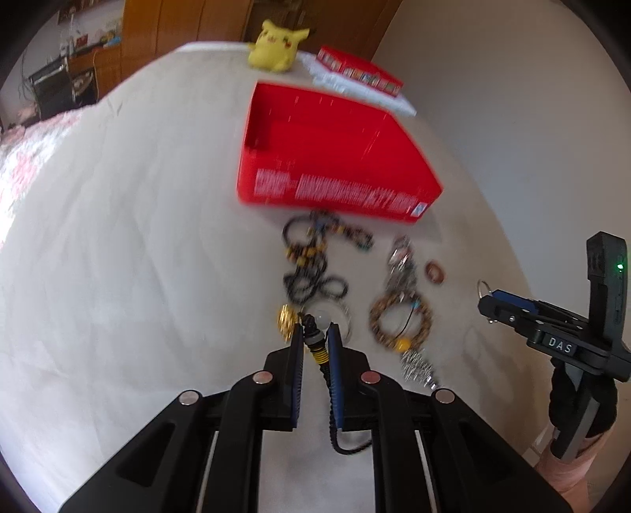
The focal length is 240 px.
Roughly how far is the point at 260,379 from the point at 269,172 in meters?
0.194

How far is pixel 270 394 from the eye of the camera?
0.074 meters

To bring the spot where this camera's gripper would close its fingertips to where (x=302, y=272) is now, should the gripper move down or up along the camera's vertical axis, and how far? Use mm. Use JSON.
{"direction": "up", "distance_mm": 31}

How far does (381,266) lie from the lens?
26.9cm

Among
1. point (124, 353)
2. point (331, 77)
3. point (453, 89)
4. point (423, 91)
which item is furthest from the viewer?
point (423, 91)

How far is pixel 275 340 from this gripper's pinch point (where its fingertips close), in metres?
0.075

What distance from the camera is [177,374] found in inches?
6.01

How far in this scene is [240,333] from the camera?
0.187 meters

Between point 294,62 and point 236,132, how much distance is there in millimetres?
583

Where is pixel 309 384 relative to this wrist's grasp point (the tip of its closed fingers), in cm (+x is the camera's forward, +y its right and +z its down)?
(5.2, -0.5, 6.0)

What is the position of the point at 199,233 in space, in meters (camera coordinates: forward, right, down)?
(0.217, -0.114, -0.034)

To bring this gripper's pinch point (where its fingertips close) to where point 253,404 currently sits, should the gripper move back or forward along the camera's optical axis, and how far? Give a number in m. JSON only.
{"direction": "back", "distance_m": 0.066}

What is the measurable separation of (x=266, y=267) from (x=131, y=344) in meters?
0.142

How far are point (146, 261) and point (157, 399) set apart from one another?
0.124 metres

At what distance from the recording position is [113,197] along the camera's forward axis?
7.87 inches

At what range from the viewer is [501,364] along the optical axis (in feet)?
0.846

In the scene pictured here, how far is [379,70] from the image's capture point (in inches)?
26.49

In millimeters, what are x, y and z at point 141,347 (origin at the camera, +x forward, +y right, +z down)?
(151, -141, 64)

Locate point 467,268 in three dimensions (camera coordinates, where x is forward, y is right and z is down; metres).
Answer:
(0.325, 0.238, -0.001)

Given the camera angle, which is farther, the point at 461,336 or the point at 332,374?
the point at 461,336

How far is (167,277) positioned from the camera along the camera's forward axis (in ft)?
0.612

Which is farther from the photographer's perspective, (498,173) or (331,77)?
(498,173)

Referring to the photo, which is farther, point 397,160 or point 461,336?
point 397,160

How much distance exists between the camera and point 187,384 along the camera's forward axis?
0.498ft

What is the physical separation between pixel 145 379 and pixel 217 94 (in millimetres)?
490

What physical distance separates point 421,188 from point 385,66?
2.303 meters

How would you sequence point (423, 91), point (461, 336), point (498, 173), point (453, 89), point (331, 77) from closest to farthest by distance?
point (461, 336) < point (331, 77) < point (498, 173) < point (453, 89) < point (423, 91)
